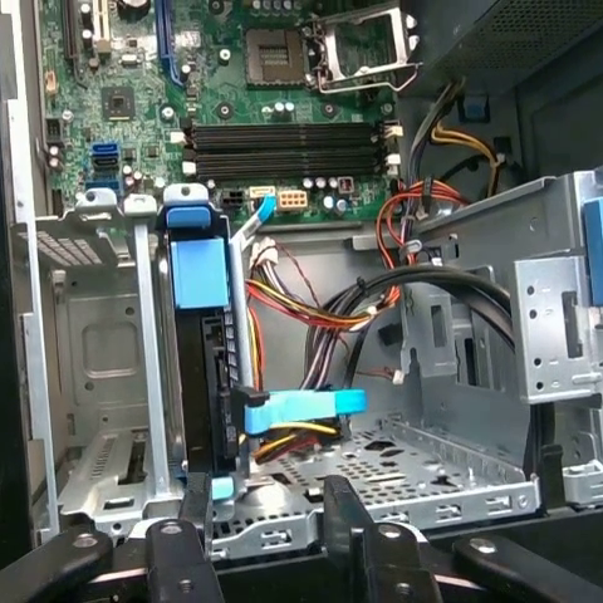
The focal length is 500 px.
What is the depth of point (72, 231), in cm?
21.5
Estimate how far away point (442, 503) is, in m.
0.193
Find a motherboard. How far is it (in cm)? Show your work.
Location: (168, 91)
Edge pixels: (45, 113), (392, 113)
Span in pixels = 392 - 45 = 347 px
Actual span ~ 24.3 cm
Distance from the camera = focal length * actual span / span in pixels = 500 * 24.3 / 347 = 35.0 cm
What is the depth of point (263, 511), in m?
0.195
